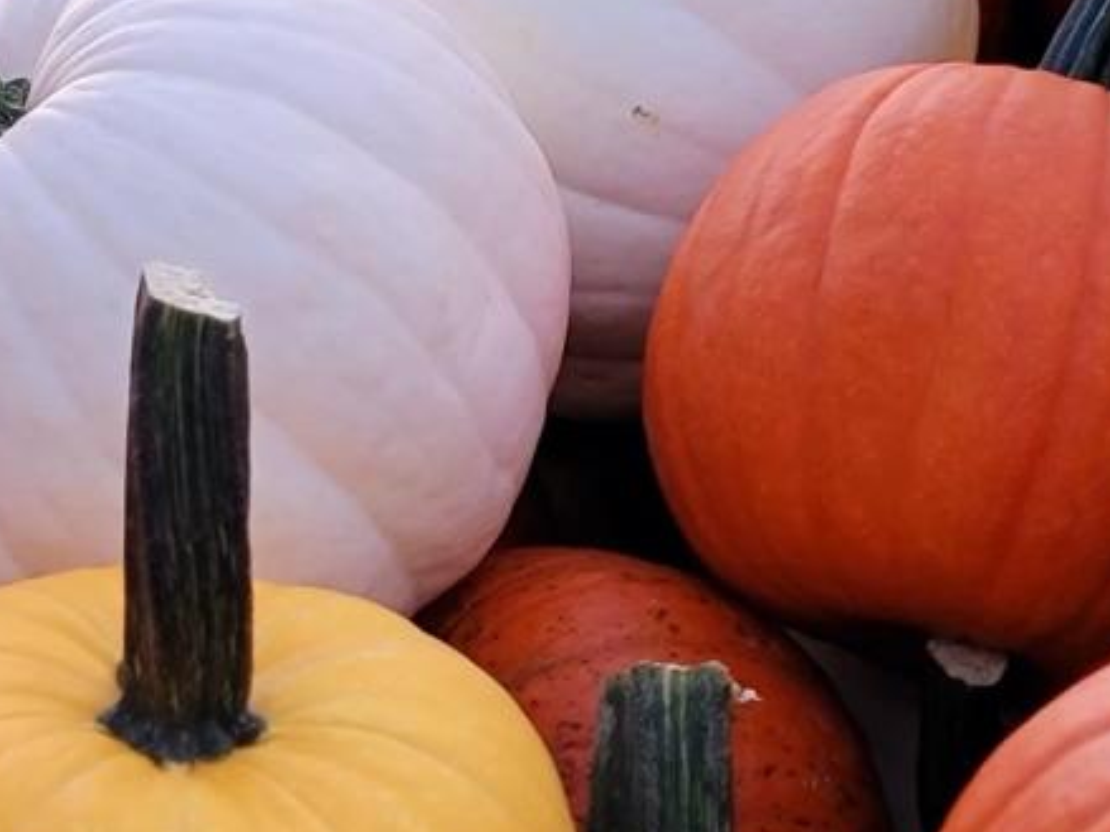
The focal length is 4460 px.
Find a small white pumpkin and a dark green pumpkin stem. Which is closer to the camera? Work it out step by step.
Small white pumpkin: pixel (112, 180), depth ≈ 60.1 cm
Dark green pumpkin stem: pixel (188, 524), depth ≈ 53.9 cm
Comparison: 53.9 < 60.1
Closer: dark green pumpkin stem
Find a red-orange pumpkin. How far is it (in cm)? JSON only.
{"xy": [772, 775], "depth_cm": 59.6}
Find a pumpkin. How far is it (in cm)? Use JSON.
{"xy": [962, 350], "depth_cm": 58.7}
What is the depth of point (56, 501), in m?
0.600
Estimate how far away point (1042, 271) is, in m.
0.585
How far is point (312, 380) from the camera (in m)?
0.596
